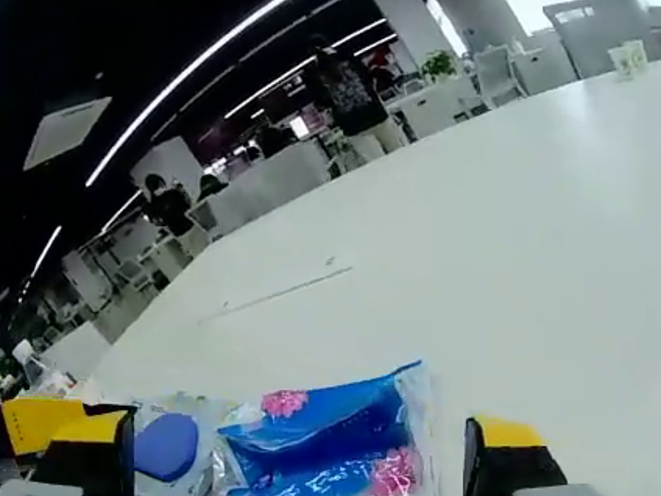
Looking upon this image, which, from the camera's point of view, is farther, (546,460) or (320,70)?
(320,70)

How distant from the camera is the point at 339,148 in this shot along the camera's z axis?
3133 millimetres

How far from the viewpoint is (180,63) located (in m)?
3.280

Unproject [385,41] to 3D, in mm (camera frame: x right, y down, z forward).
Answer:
(960, -3312, 4459)

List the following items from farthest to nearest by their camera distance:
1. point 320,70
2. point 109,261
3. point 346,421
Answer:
point 109,261 → point 320,70 → point 346,421

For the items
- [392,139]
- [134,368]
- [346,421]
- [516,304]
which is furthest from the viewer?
[392,139]

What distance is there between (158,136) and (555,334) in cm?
557.2

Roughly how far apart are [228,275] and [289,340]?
15.63 inches

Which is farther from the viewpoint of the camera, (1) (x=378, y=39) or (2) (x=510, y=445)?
(1) (x=378, y=39)

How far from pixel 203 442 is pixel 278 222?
70.1 cm

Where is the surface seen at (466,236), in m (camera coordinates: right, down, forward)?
(0.143, -0.014, 0.323)

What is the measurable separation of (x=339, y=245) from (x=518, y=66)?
2873 millimetres

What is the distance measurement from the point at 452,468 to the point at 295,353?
0.645 ft

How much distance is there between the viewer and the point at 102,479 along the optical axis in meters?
0.054

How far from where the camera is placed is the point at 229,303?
0.515 metres

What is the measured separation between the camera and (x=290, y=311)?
1.261 ft

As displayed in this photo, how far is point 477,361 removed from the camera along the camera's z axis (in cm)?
18.7

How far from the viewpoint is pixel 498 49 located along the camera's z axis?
2.111 meters

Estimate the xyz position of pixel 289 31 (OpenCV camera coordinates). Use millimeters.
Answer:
(-547, -3444, 4359)

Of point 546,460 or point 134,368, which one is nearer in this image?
point 546,460

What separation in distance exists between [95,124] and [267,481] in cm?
406.3

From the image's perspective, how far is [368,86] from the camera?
238.8 centimetres

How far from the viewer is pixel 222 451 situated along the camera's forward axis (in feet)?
0.595
